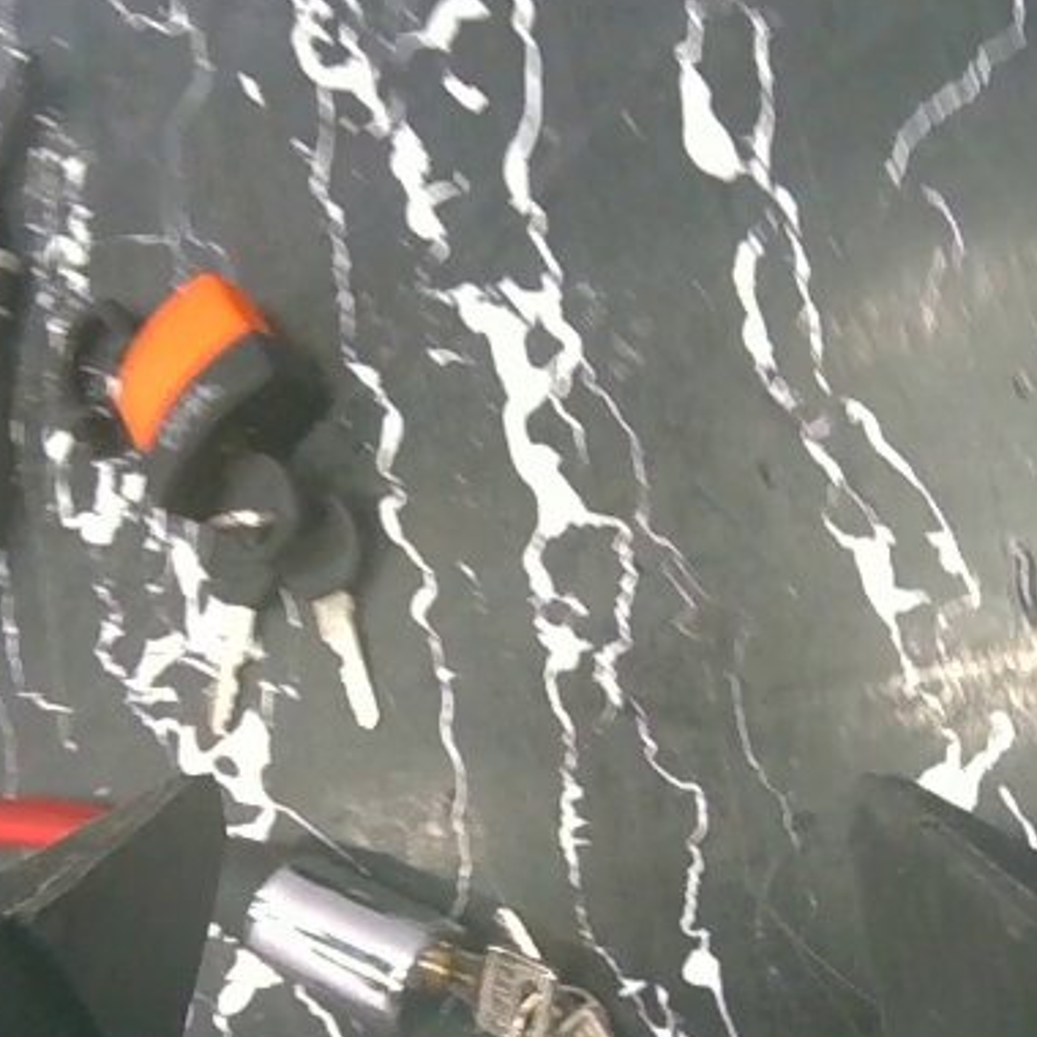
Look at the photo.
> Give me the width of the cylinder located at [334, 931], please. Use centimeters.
2.4 cm
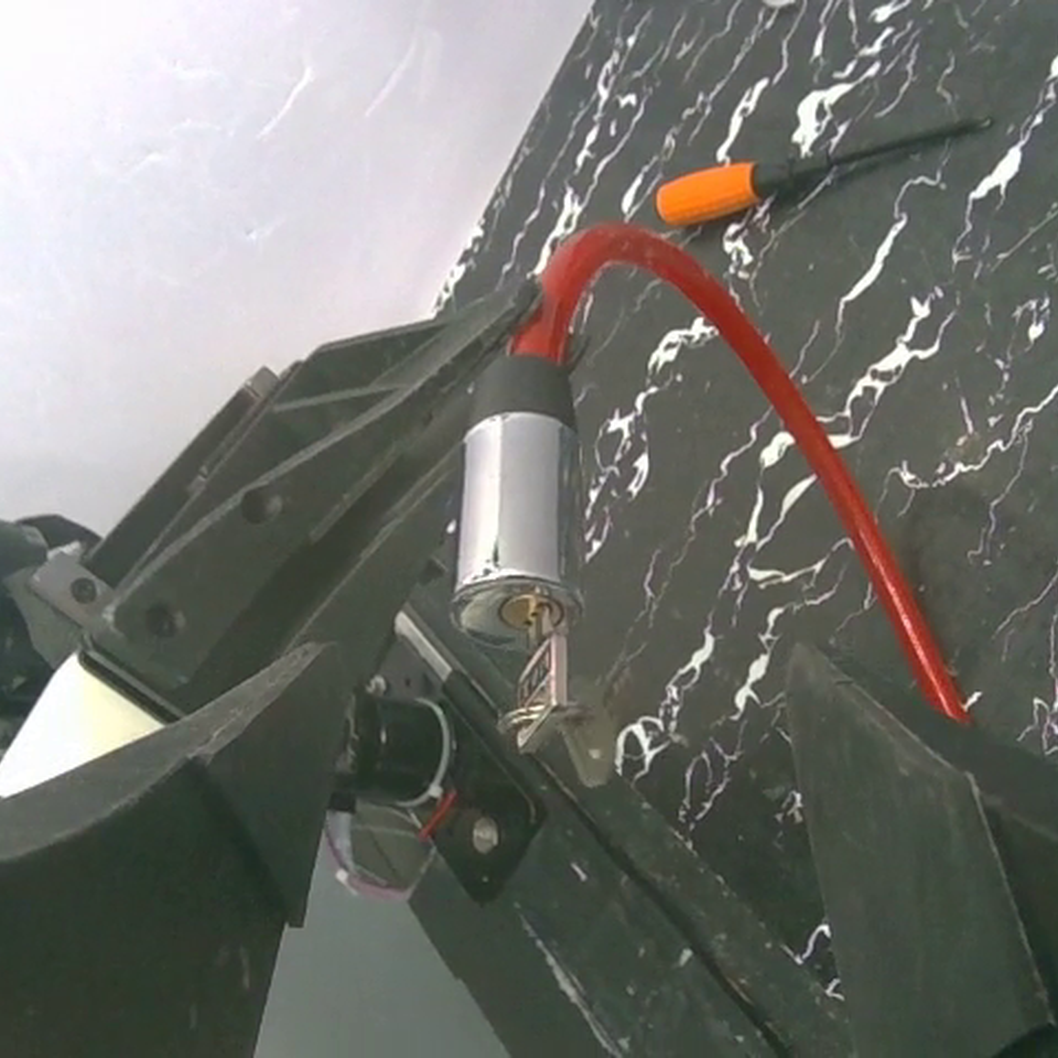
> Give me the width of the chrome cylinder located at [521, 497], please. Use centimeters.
2.2 cm
